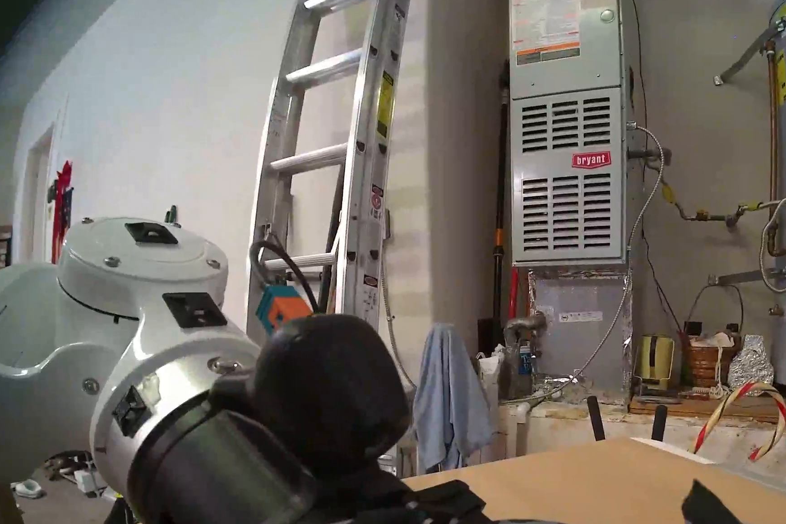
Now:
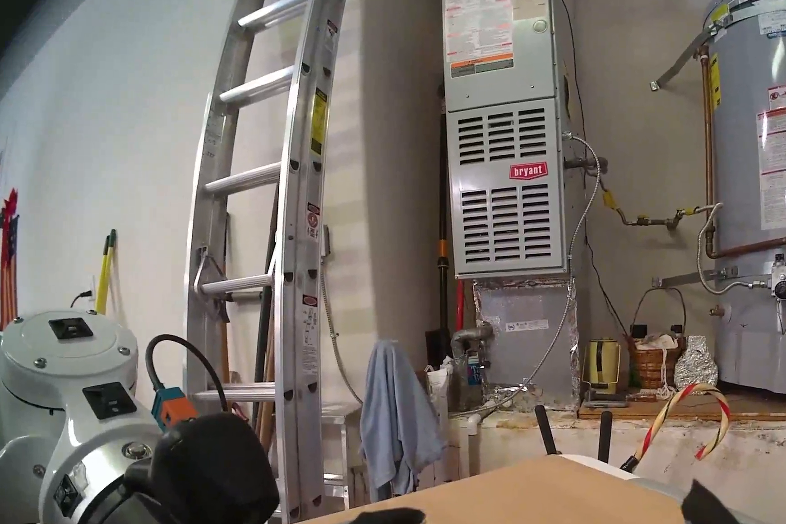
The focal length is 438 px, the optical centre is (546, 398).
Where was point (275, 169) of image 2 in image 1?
[340, 150]
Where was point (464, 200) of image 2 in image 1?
[525, 188]
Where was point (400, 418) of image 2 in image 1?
[453, 401]
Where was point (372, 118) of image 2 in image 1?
[436, 105]
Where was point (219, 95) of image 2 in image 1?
[285, 76]
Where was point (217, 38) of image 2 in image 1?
[283, 21]
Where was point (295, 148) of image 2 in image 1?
[361, 130]
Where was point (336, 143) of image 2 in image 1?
[400, 127]
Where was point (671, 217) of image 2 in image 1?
[732, 213]
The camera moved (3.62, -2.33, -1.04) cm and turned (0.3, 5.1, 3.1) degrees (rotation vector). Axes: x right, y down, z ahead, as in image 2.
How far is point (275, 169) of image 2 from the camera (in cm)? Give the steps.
Match in image 1: (340, 150)
Lens distortion: too large to triangulate
Estimated depth ≈ 106.2 cm
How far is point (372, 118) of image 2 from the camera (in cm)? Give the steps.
Match in image 1: (436, 105)
Lens distortion: too large to triangulate
Estimated depth ≈ 134.9 cm
